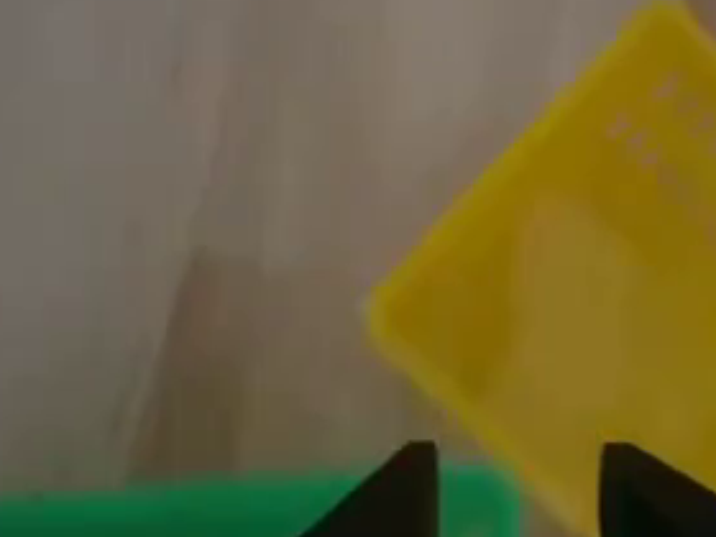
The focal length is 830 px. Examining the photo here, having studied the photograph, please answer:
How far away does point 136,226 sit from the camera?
0.232 meters

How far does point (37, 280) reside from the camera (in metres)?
0.226

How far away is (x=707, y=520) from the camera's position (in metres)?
0.076

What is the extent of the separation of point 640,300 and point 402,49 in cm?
10.3

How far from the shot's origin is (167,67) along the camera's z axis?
0.239 meters

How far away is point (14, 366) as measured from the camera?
0.728 feet

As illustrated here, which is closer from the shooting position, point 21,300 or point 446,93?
point 21,300

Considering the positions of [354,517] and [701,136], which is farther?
[701,136]

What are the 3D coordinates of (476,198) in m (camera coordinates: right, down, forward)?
(0.034, -0.020, 0.233)

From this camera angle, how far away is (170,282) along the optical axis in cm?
23.0

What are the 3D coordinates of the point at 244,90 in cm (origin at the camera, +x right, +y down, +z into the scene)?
(-3.1, -4.9, 24.1)

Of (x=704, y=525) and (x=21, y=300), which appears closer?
(x=704, y=525)

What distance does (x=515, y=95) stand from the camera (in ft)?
0.828

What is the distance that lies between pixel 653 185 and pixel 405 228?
0.252 ft

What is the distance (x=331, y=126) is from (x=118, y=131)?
5.7 cm

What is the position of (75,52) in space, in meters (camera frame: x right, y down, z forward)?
(-0.074, -0.057, 0.237)

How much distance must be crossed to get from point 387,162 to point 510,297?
5.3cm

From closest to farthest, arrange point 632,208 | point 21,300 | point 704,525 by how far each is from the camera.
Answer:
point 704,525
point 21,300
point 632,208

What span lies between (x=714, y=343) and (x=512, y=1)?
0.123 m

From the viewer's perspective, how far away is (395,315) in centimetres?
23.0

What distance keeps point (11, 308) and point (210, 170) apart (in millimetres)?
63

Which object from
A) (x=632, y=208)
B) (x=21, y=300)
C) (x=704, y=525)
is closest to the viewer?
(x=704, y=525)

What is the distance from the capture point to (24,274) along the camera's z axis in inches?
8.89
